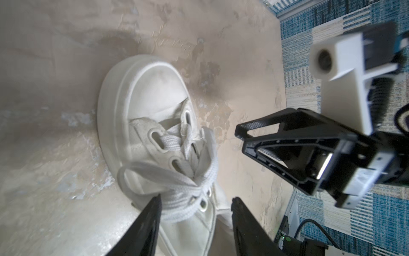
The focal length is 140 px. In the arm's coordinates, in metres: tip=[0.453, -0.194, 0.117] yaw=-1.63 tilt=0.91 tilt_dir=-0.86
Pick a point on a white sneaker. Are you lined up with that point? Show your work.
White sneaker: at (152, 93)
Where the gripper would land if it went straight down: (174, 197)
Offset right in the image ≈ -0.011 m
Offset up in the image ≈ 0.080 m
Image right, in the arm's axes = (cos(yaw), sin(yaw)) = (cos(-1.63), sin(-1.63)) = (-0.059, -0.998)
Image up, in the arm's axes = (-sin(yaw), cos(yaw)) = (0.998, -0.059)
Move = offset right × image right + offset up × image up = -0.011 × (-0.059, -0.998) + 0.080 × (0.998, -0.059) = (0.080, 0.006) m
Goal = tip + move = (0.453, -0.194) + (0.080, 0.006) = (0.533, -0.188) m
Length of the move = √(0.080² + 0.006²) = 0.080 m
Lined up (within 0.02 m)? 0.080 ≥ 0.02, so no
